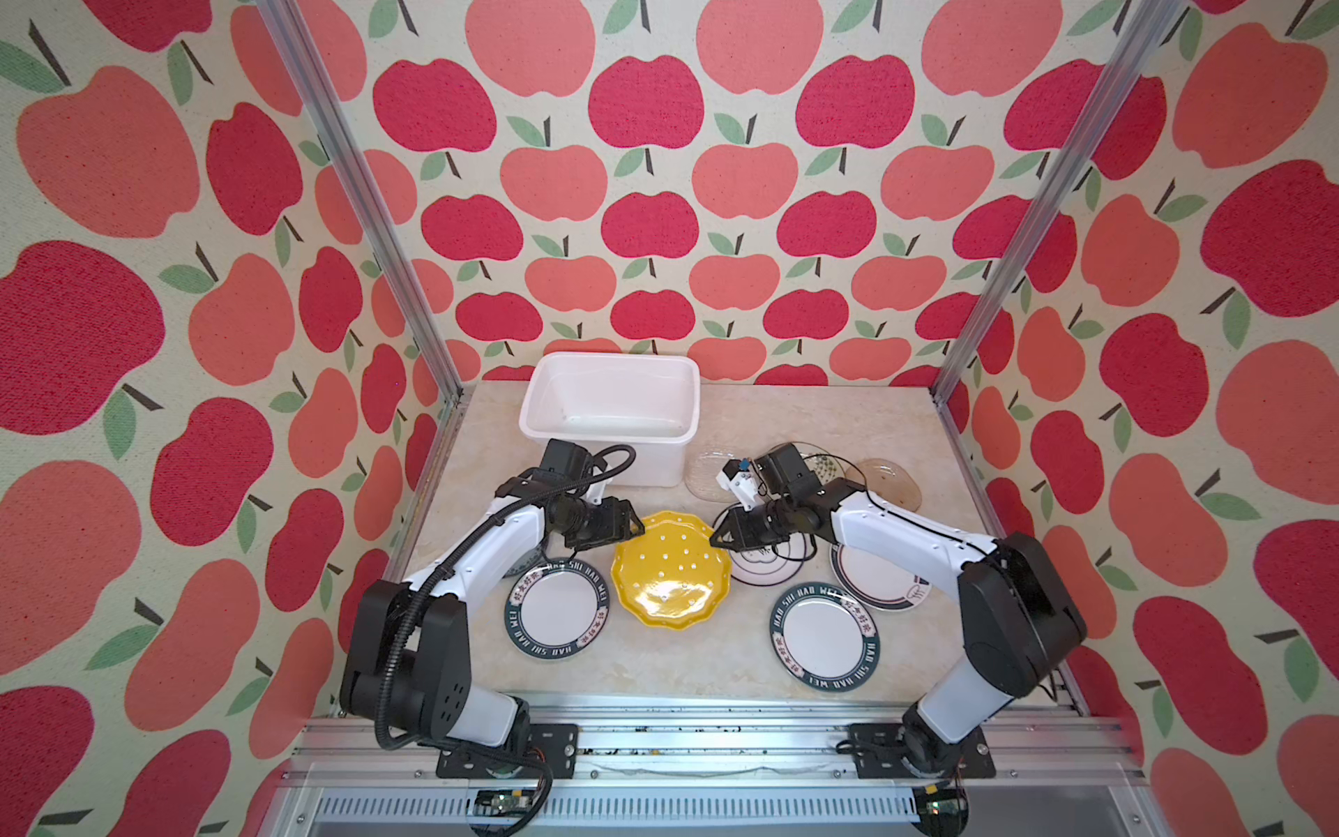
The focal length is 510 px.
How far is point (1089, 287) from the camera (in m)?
0.828
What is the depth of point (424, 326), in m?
1.105
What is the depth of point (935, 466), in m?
1.090
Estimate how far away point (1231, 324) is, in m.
0.614
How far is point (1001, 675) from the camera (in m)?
0.480
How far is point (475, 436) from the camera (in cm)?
116.0
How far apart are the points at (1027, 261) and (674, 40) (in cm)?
75.6
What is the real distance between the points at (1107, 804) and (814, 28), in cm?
119.6
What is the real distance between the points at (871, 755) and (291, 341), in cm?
104.0
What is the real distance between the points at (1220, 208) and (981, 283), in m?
0.417
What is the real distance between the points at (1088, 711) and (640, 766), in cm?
73.0
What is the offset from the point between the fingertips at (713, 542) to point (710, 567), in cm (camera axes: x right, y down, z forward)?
-0.7, 3.7, -2.4
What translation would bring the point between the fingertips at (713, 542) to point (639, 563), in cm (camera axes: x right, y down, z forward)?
-12.4, 2.9, -2.7
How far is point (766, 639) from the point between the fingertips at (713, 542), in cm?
18.3
